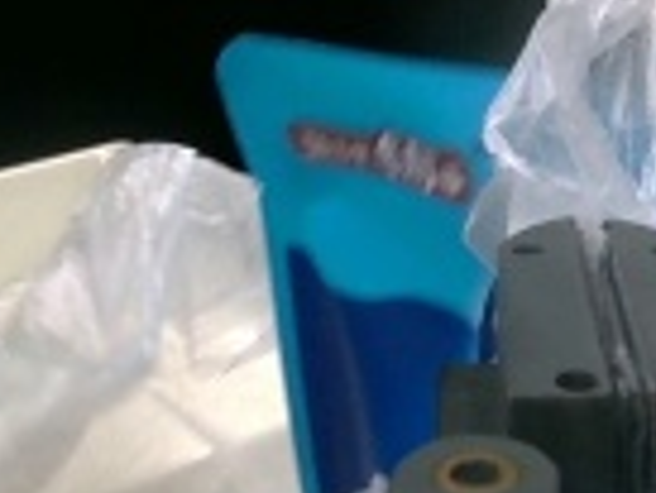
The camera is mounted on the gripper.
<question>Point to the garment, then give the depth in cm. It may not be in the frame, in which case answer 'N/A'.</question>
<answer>N/A</answer>
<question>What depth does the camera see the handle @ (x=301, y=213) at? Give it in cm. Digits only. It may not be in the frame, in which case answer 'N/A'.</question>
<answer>N/A</answer>
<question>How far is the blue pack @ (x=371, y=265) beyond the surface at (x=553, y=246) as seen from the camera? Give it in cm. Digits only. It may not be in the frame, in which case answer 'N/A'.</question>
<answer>12</answer>
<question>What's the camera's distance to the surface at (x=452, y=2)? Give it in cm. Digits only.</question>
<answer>168</answer>
